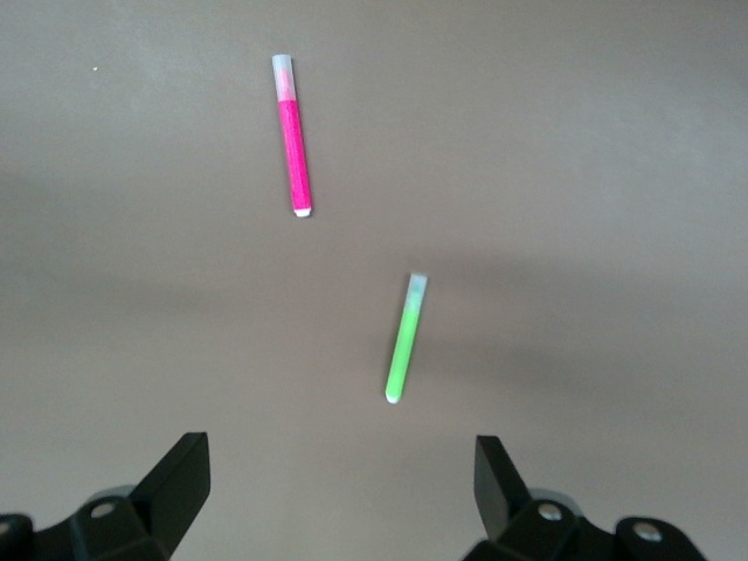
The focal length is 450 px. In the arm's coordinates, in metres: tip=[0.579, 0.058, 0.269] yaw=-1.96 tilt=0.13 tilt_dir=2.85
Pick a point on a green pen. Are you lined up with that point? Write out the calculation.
Green pen: pixel (416, 286)
Going straight down, the gripper lands at: (358, 277)
Offset right in the picture ≈ 0.054 m
Offset up in the picture ≈ -0.009 m
Picture right, in the arm's axes = (cos(yaw), sin(yaw)) = (cos(-1.96), sin(-1.96)) = (-0.379, -0.925)
Picture up, in the arm's axes = (-sin(yaw), cos(yaw)) = (0.925, -0.379)
Move = offset right × picture right + offset up × picture up = 0.054 × (-0.379, -0.925) + (-0.009) × (0.925, -0.379) = (-0.029, -0.047) m
Goal = tip + move = (0.579, 0.058) + (-0.029, -0.047) = (0.550, 0.011) m
Distance to move = √((-0.029)² + (-0.047)²) = 0.055 m
Lined up (within 0.02 m)? 0.055 ≥ 0.02, so no
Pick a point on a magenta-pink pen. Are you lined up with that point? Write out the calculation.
Magenta-pink pen: pixel (282, 61)
Going straight down, the gripper lands at: (358, 277)
Offset right in the picture ≈ -0.058 m
Offset up in the picture ≈ 0.186 m
Picture right, in the arm's axes = (cos(yaw), sin(yaw)) = (cos(-1.96), sin(-1.96)) = (-0.379, -0.925)
Picture up, in the arm's axes = (-sin(yaw), cos(yaw)) = (0.925, -0.379)
Move = offset right × picture right + offset up × picture up = -0.058 × (-0.379, -0.925) + 0.186 × (0.925, -0.379) = (0.194, -0.017) m
Goal = tip + move = (0.579, 0.058) + (0.194, -0.017) = (0.773, 0.041) m
Distance to move = √(0.194² + (-0.017)²) = 0.195 m
Lined up (within 0.02 m)? 0.195 ≥ 0.02, so no
